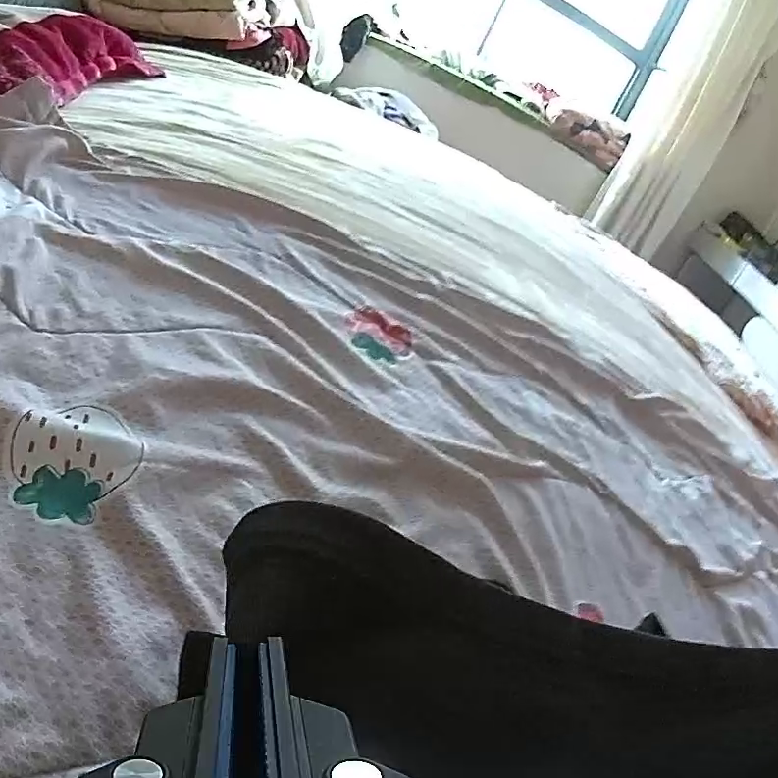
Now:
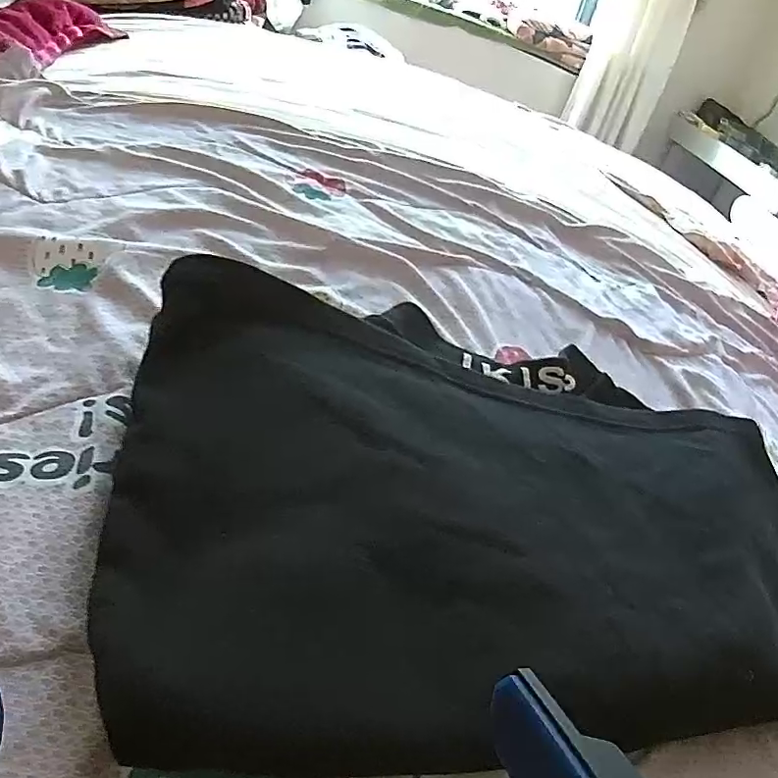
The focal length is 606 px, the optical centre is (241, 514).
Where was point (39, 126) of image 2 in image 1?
[47, 191]
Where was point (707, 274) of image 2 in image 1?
[750, 446]
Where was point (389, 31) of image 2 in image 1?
[427, 103]
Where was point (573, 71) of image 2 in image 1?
[605, 168]
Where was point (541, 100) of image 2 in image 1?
[569, 196]
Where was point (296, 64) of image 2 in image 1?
[342, 135]
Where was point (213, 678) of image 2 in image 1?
out of view
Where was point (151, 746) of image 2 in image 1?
out of view
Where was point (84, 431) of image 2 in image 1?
out of view
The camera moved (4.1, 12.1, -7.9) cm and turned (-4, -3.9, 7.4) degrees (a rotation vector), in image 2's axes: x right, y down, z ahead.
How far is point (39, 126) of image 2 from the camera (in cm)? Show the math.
Match in image 1: (47, 191)
Lens distortion: too large to triangulate
Depth ≈ 48.2 cm
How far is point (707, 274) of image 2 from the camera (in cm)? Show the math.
Match in image 1: (750, 446)
Lens distortion: too large to triangulate
Depth ≈ 67.5 cm
